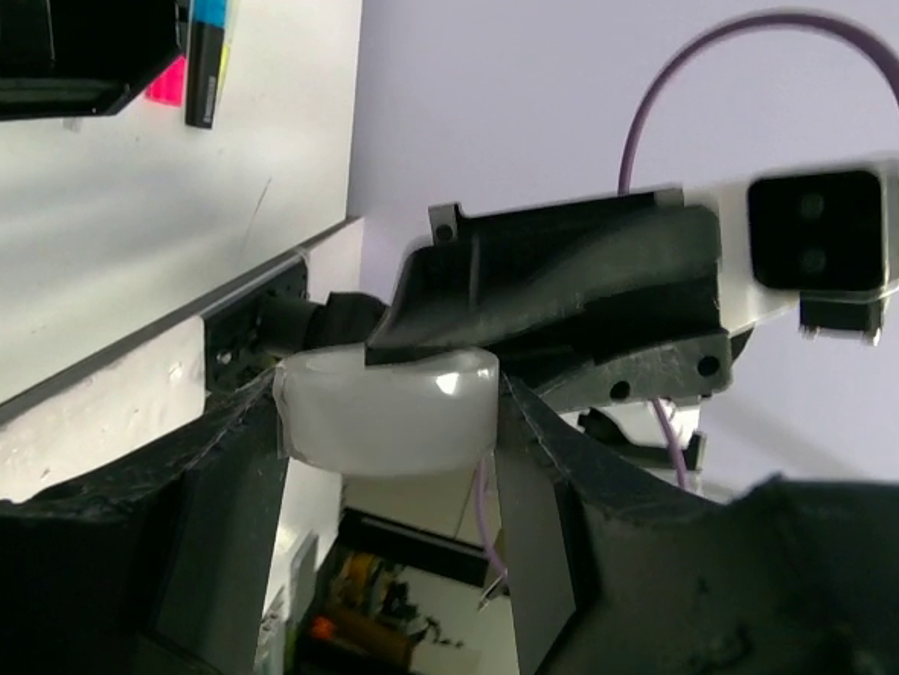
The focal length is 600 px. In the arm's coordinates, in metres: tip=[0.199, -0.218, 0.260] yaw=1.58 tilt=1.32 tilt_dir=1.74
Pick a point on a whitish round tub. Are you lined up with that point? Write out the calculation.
Whitish round tub: at (386, 428)
Spot straight below the gripper: left of the image
Offset right in the image: about -0.026 m, after correcting for the viewing angle (in raw pixels, the point is right of the landing spot)
Offset up in the image: about 0.015 m
Image right, in the arm's axes = (cos(yaw), sin(yaw)) = (cos(1.58), sin(1.58)) = (-0.009, 1.000)
Image up, in the arm's axes = (-sin(yaw), cos(yaw)) = (-1.000, -0.009)
Move = offset right * image right + offset up * image up = -0.026 * (-0.009, 1.000) + 0.015 * (-1.000, -0.009) = (-0.015, -0.026) m
Goal = tip + move = (0.199, -0.218) + (-0.015, -0.026) = (0.184, -0.244) m
Length of the move = sqrt((-0.015)^2 + (-0.026)^2) = 0.030 m
Lined up (within 0.02 m)? 0.030 >= 0.02, so no
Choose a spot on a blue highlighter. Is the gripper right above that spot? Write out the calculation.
Blue highlighter: at (203, 35)
Spot straight below the gripper: left of the image
Offset right in the image: about 0.298 m
Offset up in the image: about -0.021 m
Image right, in the arm's axes = (cos(yaw), sin(yaw)) = (cos(1.58), sin(1.58)) = (-0.009, 1.000)
Image up, in the arm's axes = (-sin(yaw), cos(yaw)) = (-1.000, -0.009)
Move = offset right * image right + offset up * image up = 0.298 * (-0.009, 1.000) + (-0.021) * (-1.000, -0.009) = (0.018, 0.298) m
Goal = tip + move = (0.199, -0.218) + (0.018, 0.298) = (0.217, 0.080) m
Length of the move = sqrt(0.018^2 + 0.298^2) = 0.299 m
Lined up (within 0.02 m)? 0.299 >= 0.02, so no
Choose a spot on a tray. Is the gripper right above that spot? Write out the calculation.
Tray: at (66, 51)
Spot straight below the gripper: left of the image
Offset right in the image: about 0.173 m
Offset up in the image: about 0.007 m
Image right, in the arm's axes = (cos(yaw), sin(yaw)) = (cos(1.58), sin(1.58)) = (-0.009, 1.000)
Image up, in the arm's axes = (-sin(yaw), cos(yaw)) = (-1.000, -0.009)
Move = offset right * image right + offset up * image up = 0.173 * (-0.009, 1.000) + 0.007 * (-1.000, -0.009) = (-0.009, 0.173) m
Goal = tip + move = (0.199, -0.218) + (-0.009, 0.173) = (0.190, -0.045) m
Length of the move = sqrt((-0.009)^2 + 0.173^2) = 0.173 m
Lined up (within 0.02 m)? 0.173 >= 0.02, so no
